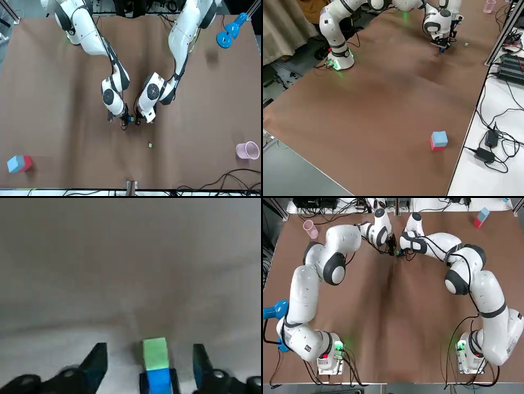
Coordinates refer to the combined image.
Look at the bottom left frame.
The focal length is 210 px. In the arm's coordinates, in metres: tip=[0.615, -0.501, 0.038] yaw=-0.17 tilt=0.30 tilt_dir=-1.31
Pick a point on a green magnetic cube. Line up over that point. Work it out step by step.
Green magnetic cube: pixel (154, 353)
Spot straight below the gripper: (148, 324)
Error right in the image ≈ 0.004 m
Error up in the image ≈ -0.020 m
Image right, in the arm's axes = (cos(yaw), sin(yaw)) = (cos(-0.17), sin(-0.17)) = (0.986, -0.169)
Image up, in the arm's axes = (-sin(yaw), cos(yaw)) = (0.169, 0.986)
Move = error right · image right + error up · image up = 0.004 · (0.986, -0.169) + (-0.020) · (0.169, 0.986) = (0.001, -0.020) m
Target = tip + move = (0.615, -0.501) + (0.001, -0.020) = (0.616, -0.521) m
Distance to move = √(0.001² + (-0.020)²) = 0.02002 m
Lined up before moving (within 0.02 m)? 0.02002 ≥ 0.02, so no
